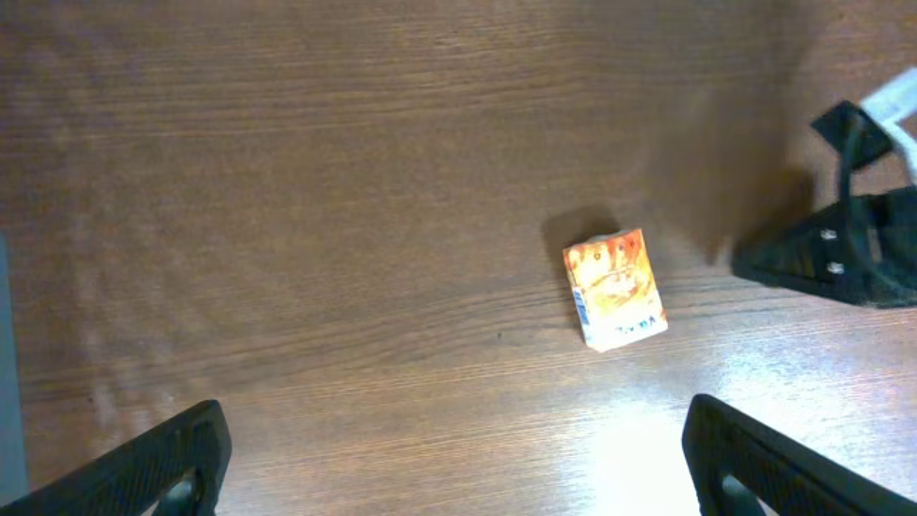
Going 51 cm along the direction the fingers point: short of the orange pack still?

No

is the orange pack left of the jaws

No

